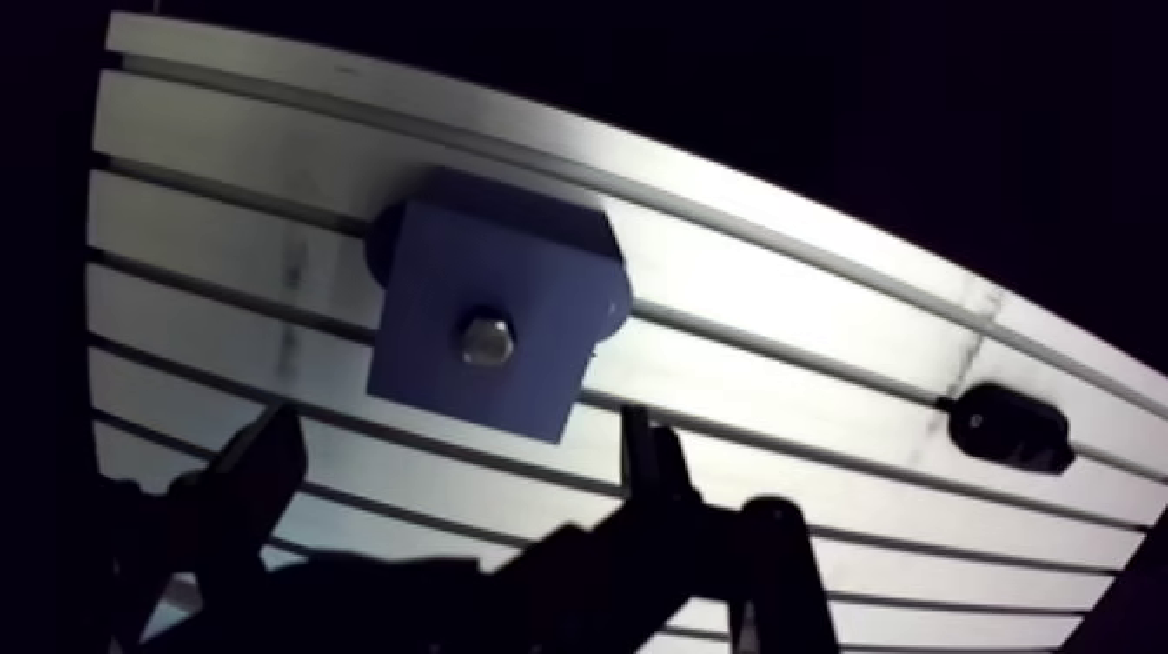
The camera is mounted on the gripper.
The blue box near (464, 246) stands three inches high.
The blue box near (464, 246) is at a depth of eight inches.
